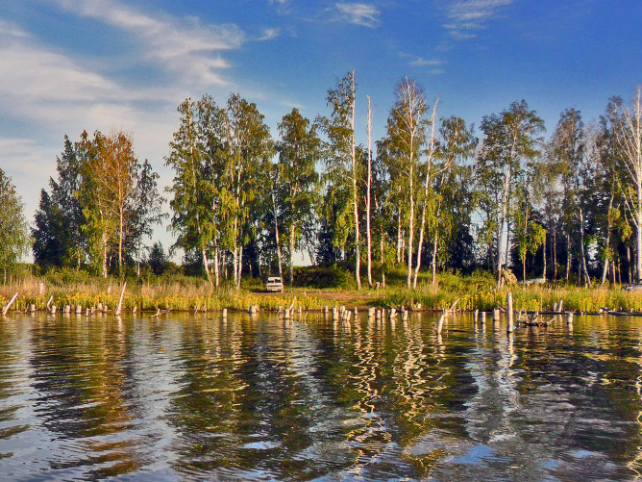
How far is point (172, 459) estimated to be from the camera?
694cm

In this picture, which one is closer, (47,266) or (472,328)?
(472,328)

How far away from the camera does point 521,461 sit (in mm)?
7470

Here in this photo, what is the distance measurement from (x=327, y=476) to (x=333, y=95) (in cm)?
5023

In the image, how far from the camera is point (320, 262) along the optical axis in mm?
66834

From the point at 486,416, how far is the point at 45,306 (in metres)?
36.8

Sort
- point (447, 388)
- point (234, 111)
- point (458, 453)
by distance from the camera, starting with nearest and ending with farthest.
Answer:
point (458, 453), point (447, 388), point (234, 111)

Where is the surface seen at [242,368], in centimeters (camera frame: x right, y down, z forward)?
(-201, 326, 1487)

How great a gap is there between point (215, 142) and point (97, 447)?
49.0m

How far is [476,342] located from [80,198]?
46938 mm

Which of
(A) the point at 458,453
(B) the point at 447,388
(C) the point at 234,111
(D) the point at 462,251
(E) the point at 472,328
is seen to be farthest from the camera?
(D) the point at 462,251

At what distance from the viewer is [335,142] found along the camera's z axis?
175ft

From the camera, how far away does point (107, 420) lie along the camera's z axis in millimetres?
8845

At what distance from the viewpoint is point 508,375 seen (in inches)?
576

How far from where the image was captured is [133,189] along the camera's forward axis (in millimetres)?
55951

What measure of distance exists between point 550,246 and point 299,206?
2944 centimetres

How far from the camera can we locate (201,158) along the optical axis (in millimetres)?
52972

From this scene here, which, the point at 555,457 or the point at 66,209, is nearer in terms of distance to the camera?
the point at 555,457

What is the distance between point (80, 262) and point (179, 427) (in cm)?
5295

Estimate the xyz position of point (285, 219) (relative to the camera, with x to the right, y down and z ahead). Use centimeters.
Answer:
(-342, -199, 5601)

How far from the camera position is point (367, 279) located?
5401 centimetres

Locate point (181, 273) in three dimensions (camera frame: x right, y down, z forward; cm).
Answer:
(-1366, 319, 5639)

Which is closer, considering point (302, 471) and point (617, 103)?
point (302, 471)
